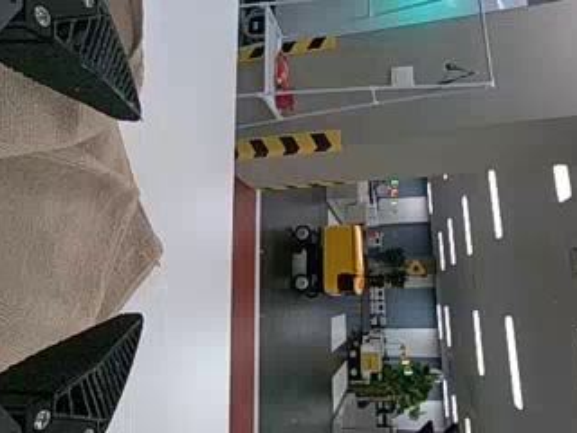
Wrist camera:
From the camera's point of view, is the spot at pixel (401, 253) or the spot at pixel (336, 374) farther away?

spot at pixel (401, 253)

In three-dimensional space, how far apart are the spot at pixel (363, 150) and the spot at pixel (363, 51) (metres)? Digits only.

0.59

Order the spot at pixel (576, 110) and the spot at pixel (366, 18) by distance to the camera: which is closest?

spot at pixel (576, 110)

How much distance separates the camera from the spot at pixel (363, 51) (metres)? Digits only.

2.31

